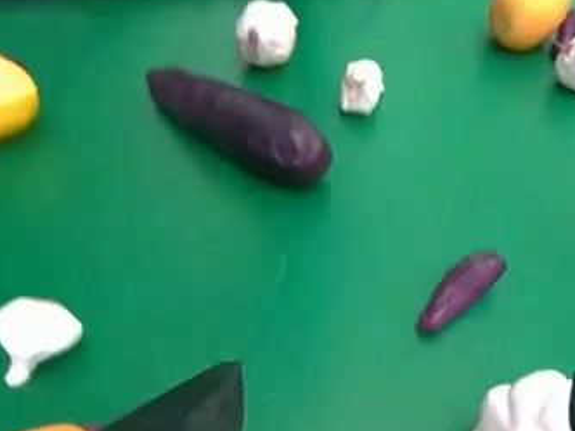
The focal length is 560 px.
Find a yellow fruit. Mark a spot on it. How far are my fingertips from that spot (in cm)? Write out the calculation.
Where the fingertips would meet: at (415, 387), depth ≈ 10.9 cm
Yellow fruit: at (534, 9), depth ≈ 42.1 cm
Forward = object depth − fingertip depth = 42.1 − 10.9 = 31.2 cm
Right of the fingertips ≈ 12.0 cm
Down from the fingertips ≈ -23.2 cm
Total distance = √(forward² + right² + down²) = √(31.2² + 12.0² + (-23.2)²) = 40.7 cm
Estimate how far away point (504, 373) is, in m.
0.280
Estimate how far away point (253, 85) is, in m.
0.410
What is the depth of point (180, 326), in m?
0.287
